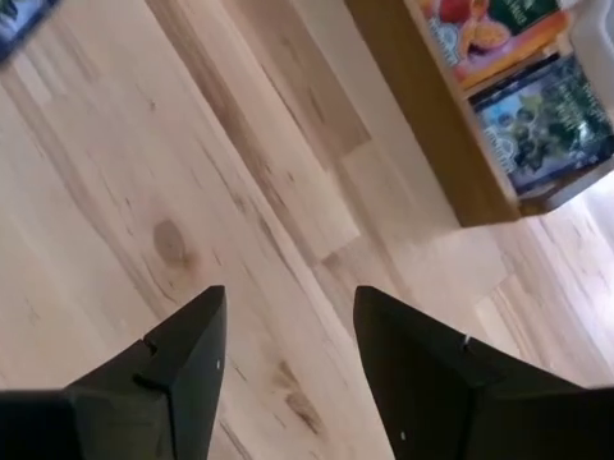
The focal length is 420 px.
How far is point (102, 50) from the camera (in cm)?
24.5
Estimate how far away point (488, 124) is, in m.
0.26
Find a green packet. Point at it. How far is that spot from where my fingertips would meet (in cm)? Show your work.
Where the fingertips would meet: at (297, 301), depth ~ 10.9 cm
Green packet: at (550, 133), depth ~ 25.2 cm
Ahead = object depth - fingertip depth = 25.2 - 10.9 = 14.3 cm
Right of the fingertips ~ 16.9 cm
Down from the fingertips ~ -7.8 cm
Total distance = sqrt(ahead**2 + right**2 + down**2) = sqrt(14.3**2 + 16.9**2 + (-7.8)**2) = 23.5 cm
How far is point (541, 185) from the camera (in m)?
0.26
